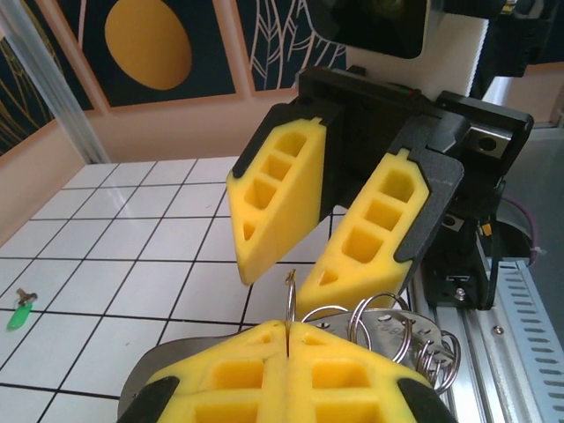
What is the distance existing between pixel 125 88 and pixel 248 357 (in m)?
0.82

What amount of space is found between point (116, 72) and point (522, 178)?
795 millimetres

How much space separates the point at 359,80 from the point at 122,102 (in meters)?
0.78

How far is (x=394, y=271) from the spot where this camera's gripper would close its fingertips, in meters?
0.04

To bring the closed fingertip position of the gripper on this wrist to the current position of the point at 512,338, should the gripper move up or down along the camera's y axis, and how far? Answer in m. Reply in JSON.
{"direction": "down", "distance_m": 0.097}

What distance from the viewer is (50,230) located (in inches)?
25.63

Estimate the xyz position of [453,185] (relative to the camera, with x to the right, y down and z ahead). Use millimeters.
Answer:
(56, -9, 112)

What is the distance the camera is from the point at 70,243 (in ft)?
2.00

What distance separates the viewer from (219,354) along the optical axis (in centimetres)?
7.3

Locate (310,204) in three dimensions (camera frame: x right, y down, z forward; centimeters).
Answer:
(1.3, -0.4, 15.0)

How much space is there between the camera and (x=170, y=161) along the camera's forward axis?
0.77 m

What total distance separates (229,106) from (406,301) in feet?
1.76

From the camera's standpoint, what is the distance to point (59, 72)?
0.75 meters

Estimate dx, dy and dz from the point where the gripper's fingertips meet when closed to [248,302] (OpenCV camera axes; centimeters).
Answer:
(-4.2, 8.1, 35.7)

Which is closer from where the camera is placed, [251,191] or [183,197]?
[251,191]

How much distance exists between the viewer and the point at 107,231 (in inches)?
24.37

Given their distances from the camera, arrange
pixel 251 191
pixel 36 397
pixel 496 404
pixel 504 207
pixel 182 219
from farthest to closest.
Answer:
pixel 182 219 > pixel 504 207 > pixel 36 397 > pixel 496 404 > pixel 251 191

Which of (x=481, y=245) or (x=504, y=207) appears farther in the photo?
(x=504, y=207)

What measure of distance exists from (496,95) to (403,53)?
317 mm

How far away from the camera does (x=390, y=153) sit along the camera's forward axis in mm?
122

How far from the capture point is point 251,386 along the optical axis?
0.241 ft

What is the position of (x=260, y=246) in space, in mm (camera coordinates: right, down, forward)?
(-7, 11, 122)

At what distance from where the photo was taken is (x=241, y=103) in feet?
2.41

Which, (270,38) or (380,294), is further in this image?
(270,38)

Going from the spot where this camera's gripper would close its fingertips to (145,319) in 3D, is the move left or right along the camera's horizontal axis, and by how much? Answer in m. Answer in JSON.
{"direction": "left", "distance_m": 0.179}

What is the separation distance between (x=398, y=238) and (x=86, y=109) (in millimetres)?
893

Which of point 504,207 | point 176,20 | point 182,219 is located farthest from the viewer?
point 176,20
